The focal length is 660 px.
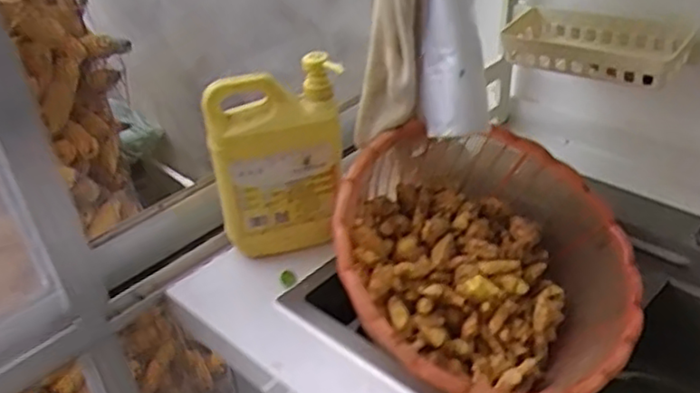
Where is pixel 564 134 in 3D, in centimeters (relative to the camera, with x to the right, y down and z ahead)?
(31.5, -9.1, 97.0)

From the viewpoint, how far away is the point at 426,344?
0.71 metres

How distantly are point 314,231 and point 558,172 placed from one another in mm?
310

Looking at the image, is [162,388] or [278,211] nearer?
[278,211]

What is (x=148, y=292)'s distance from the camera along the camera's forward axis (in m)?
0.76

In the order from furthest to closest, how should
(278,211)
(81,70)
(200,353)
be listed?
(200,353), (81,70), (278,211)

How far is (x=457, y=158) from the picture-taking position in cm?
88.3

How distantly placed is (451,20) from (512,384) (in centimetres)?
37.9

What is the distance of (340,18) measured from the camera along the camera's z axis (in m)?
1.15

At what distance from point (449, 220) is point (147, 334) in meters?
0.91

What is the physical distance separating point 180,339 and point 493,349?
43.90 inches

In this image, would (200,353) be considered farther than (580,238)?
Yes

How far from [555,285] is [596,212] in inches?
4.12

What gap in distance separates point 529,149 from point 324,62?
293 mm

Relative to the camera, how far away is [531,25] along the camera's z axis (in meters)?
0.88

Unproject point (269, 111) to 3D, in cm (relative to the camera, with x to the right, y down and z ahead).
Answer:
(-8.7, -9.1, 70.7)

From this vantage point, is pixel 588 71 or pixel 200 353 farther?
pixel 200 353

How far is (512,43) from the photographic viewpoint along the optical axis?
86.4 centimetres

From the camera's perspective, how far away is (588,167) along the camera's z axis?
954mm

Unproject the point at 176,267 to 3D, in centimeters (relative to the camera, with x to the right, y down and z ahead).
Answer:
(-21.3, 8.7, 80.0)

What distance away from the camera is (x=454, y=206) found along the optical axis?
0.80 m

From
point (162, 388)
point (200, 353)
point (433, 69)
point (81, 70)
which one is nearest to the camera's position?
point (433, 69)

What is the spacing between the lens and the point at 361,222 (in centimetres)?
77.1
